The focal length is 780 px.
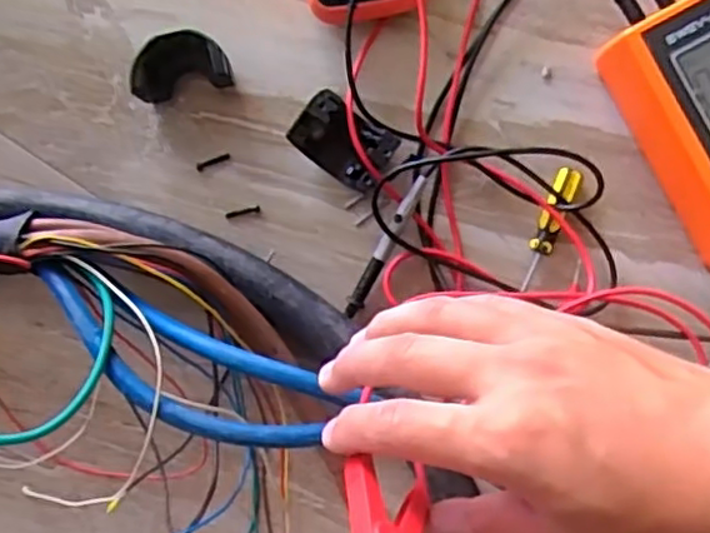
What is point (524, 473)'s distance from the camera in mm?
252

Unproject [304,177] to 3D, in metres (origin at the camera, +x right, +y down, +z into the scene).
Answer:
(-0.032, -0.057, 0.493)

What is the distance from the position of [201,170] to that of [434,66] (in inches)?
6.31

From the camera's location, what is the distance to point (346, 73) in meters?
0.474

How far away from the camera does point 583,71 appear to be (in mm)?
490

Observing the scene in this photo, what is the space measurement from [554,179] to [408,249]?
0.319 ft

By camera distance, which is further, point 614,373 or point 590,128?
point 590,128

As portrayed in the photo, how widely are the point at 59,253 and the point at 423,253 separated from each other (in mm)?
210

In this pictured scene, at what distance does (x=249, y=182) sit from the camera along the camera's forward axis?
19.47 inches

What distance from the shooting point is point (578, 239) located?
0.472 meters

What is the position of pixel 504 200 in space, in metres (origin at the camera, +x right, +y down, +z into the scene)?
(0.093, -0.041, 0.491)

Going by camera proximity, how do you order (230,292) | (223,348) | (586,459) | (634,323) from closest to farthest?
(586,459) < (223,348) < (230,292) < (634,323)

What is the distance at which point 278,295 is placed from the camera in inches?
18.04

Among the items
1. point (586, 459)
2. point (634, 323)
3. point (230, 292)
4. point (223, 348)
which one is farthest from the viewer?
point (634, 323)

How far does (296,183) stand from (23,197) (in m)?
0.168

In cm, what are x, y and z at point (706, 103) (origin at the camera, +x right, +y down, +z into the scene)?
(18.8, -8.8, 43.0)

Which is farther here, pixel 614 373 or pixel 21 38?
pixel 21 38

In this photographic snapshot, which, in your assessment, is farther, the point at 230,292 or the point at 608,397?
the point at 230,292

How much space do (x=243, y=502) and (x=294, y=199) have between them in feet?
0.636

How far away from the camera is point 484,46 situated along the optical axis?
492 millimetres

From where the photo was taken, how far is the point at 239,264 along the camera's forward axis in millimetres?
457

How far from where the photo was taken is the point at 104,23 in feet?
1.629

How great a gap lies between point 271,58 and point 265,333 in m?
0.175
